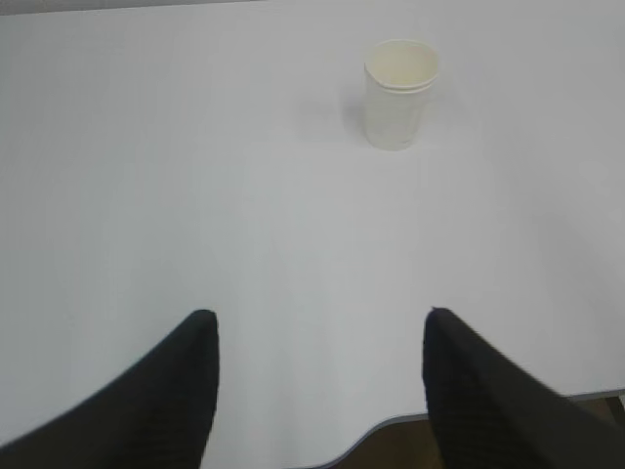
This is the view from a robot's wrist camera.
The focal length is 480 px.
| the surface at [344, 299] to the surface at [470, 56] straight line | 14.4 inches |
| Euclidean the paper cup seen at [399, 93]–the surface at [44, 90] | 15.8 inches |
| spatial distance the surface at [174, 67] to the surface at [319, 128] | 7.9 inches |
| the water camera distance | not in view |
